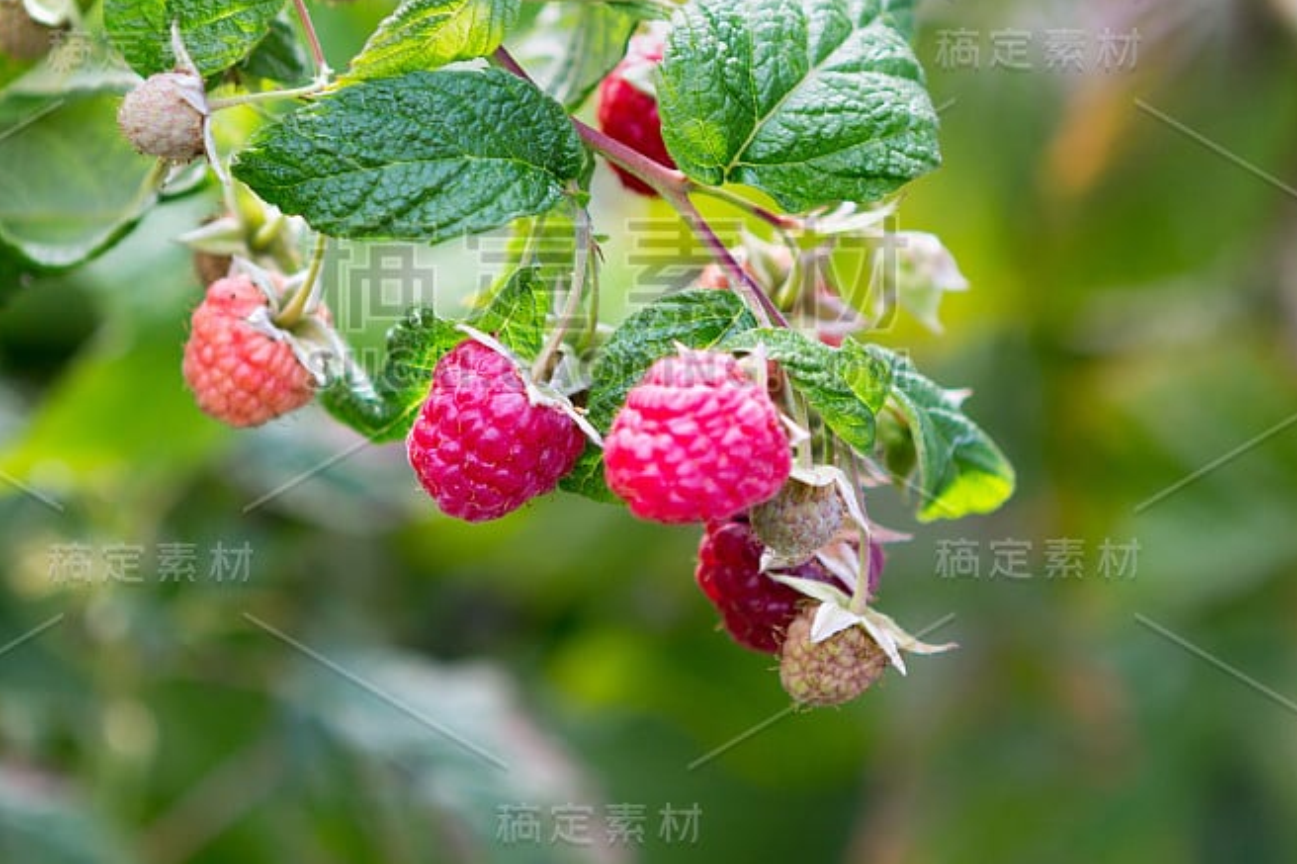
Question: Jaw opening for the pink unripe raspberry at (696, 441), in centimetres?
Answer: 2

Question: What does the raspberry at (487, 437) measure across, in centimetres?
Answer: 2

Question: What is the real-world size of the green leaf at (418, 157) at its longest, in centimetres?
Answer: 4

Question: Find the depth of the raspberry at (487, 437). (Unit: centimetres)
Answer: 28

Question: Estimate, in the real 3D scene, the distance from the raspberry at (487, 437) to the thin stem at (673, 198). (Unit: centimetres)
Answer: 4

